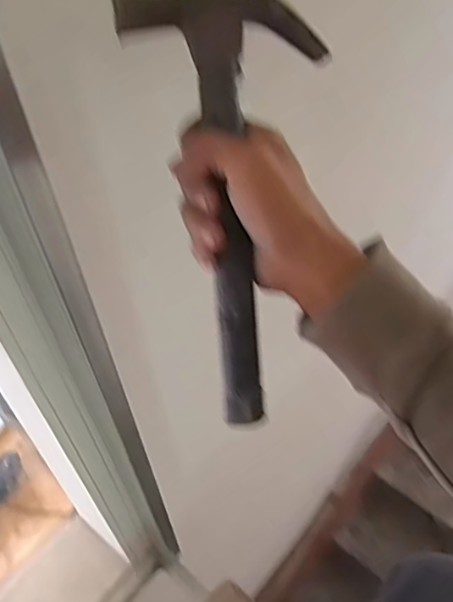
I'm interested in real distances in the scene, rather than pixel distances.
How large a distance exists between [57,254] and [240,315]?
142mm

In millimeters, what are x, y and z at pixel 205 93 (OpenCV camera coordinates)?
(-14, -131, 371)

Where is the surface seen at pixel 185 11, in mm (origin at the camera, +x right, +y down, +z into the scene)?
(-26, -179, 363)

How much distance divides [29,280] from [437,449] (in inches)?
13.02

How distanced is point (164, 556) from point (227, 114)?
0.801 m

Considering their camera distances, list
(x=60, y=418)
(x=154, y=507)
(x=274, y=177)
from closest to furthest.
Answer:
1. (x=274, y=177)
2. (x=60, y=418)
3. (x=154, y=507)

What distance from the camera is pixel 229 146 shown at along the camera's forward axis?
1.132 feet

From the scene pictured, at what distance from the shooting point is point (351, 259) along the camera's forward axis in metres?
0.356

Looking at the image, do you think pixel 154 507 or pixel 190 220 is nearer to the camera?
pixel 190 220

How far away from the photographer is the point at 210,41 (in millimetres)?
363

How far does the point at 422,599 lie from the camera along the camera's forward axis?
0.581m

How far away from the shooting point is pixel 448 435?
1.204ft

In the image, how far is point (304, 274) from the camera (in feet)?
1.181

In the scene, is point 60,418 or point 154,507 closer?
point 60,418

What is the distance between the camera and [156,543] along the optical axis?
923 mm

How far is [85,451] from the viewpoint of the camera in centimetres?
66.1

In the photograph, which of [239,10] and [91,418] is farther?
[91,418]

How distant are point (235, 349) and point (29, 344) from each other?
22.0 cm

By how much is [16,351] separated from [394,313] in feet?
1.046

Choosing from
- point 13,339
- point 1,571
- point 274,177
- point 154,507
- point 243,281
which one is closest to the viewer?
point 274,177

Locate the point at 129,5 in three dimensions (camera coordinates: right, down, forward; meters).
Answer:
(-0.060, -0.181, 0.358)

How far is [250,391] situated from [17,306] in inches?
8.67

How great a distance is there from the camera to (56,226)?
39.8cm
